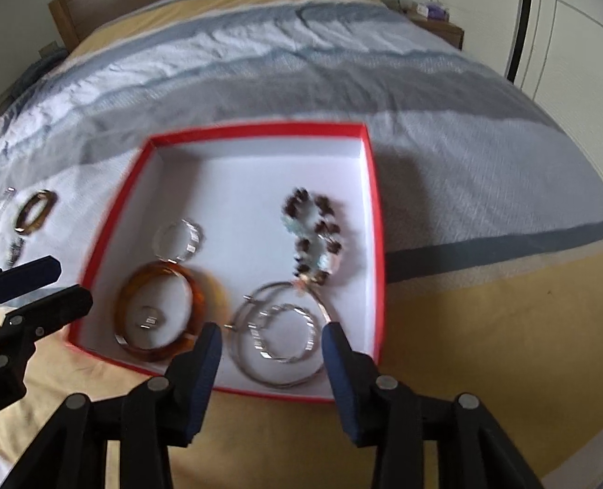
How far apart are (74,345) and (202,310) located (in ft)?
0.326

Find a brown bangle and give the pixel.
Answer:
[35,213]

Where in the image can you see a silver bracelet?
(178, 239)

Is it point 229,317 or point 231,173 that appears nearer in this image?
point 229,317

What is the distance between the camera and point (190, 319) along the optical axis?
17.8 cm

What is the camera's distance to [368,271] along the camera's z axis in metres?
0.192

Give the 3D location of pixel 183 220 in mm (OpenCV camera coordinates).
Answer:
(-98, -20, 226)

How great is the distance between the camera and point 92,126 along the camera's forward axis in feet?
1.135

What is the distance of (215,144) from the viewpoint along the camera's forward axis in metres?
0.246

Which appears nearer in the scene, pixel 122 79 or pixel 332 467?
pixel 332 467

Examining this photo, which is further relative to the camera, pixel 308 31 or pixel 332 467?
pixel 308 31

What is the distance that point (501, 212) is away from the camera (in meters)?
0.212

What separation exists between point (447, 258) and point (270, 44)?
0.532 metres

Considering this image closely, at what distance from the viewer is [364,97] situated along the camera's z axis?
0.319m

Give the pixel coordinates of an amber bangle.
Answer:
(191, 312)

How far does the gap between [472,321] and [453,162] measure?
15.8 cm

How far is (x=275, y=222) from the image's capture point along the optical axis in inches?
8.66

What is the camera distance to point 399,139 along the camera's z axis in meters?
0.270

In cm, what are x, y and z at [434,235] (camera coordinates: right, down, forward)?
(10.2, -0.7, 20.3)

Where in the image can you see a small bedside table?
(439,28)

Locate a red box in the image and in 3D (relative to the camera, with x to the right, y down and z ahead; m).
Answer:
[370, 184], at (0.050, -0.043, 0.199)

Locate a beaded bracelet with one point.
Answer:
(315, 233)

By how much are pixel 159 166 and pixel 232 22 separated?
74.2 centimetres
